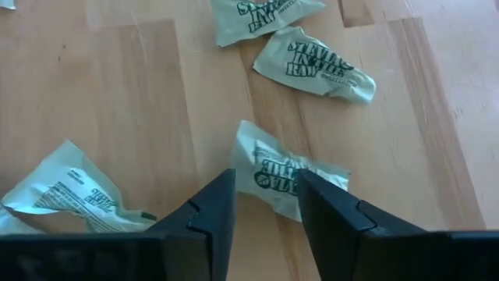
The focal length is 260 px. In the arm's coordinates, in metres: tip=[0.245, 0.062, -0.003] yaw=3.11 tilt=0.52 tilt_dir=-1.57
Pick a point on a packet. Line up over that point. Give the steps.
Packet: at (290, 179)
Going straight down, the gripper lands at: (273, 182)
Gap right in the picture: about 0.007 m
Gap up in the picture: about 0.001 m
Picture right, in the arm's axes = (cos(yaw), sin(yaw)) = (cos(3.11), sin(3.11)) = (-1.000, 0.032)
Picture up, in the arm's axes = (-sin(yaw), cos(yaw)) = (-0.032, -1.000)
Move = gap right * picture right + gap up * picture up = 0.007 * (-1.000, 0.032) + 0.001 * (-0.032, -1.000) = (-0.007, -0.001) m
Goal = tip + move = (0.245, 0.062) + (-0.007, -0.001) = (0.238, 0.061) m
Length of the move = sqrt((-0.007)^2 + (-0.001)^2) = 0.007 m
Already lined up (within 0.02 m)? 0.007 < 0.02, so yes
